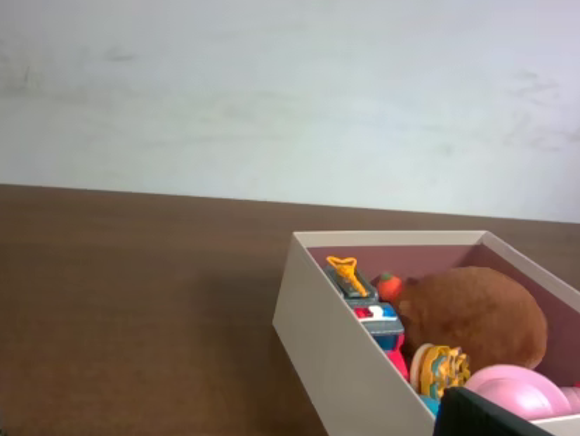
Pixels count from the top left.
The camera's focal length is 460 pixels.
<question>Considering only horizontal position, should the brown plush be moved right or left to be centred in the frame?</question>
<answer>left</answer>
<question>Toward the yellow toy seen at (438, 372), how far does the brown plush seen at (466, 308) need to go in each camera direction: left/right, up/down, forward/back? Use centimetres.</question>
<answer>left: 3.3 centimeters, down: 4.0 centimeters, back: 2.5 centimeters</answer>
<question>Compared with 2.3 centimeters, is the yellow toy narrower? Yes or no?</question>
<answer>no</answer>
